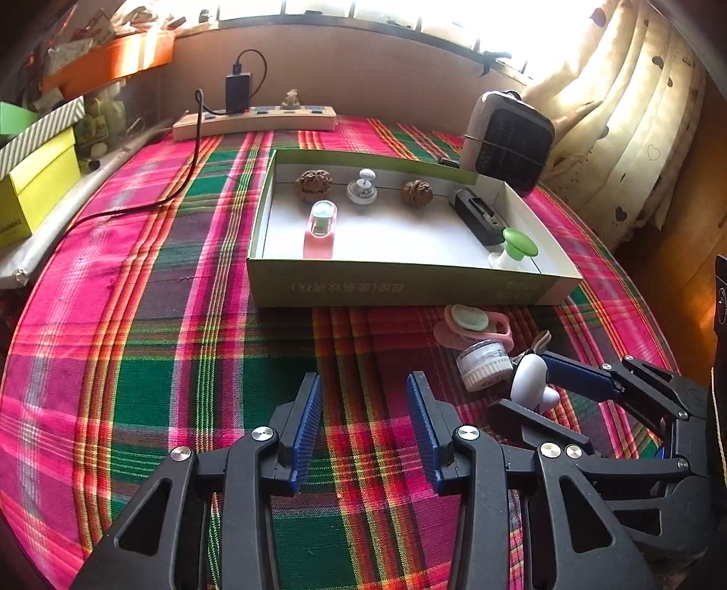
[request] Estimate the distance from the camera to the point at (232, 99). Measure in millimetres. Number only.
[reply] 291
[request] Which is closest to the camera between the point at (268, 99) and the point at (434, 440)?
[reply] point at (434, 440)
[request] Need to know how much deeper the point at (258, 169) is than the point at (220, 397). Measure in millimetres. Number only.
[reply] 130
